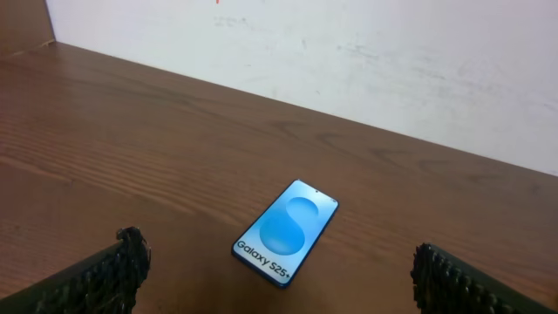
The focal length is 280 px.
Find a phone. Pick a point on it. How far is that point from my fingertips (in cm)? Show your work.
Where the fingertips would meet: at (278, 257), depth ≈ 9.5 cm
Phone: at (274, 245), depth ≈ 32.3 cm
Ahead = object depth - fingertip depth = 32.3 - 9.5 = 22.8 cm
Right of the fingertips ≈ -0.7 cm
Down from the fingertips ≈ 6.7 cm
Total distance = √(ahead² + right² + down²) = √(22.8² + (-0.7)² + 6.7²) = 23.8 cm
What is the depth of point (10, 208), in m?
0.294
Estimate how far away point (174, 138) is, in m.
0.443
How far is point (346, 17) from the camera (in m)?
0.505
